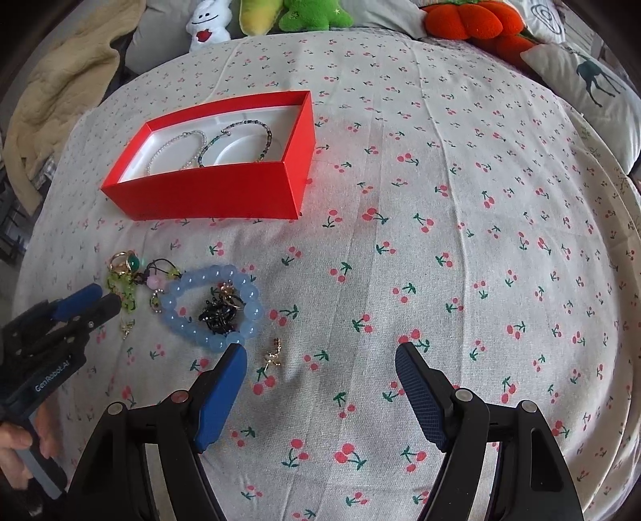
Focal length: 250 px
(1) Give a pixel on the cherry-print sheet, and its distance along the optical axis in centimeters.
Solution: column 441, row 200, 16.7 cm
